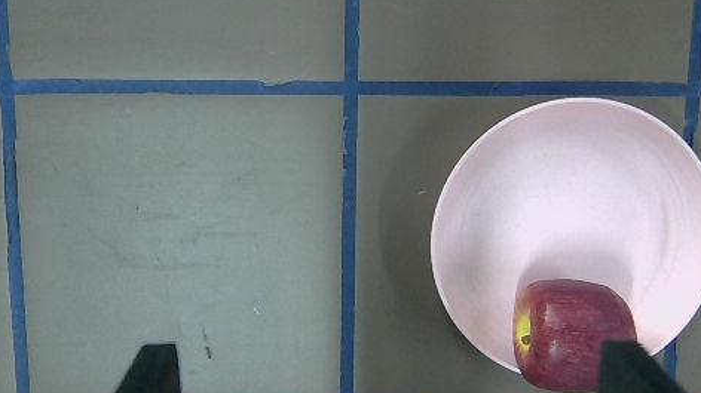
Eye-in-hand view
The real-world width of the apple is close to 0.075 m.
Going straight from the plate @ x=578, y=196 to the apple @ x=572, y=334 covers 0.109 m.
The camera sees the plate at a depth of 0.492 m.
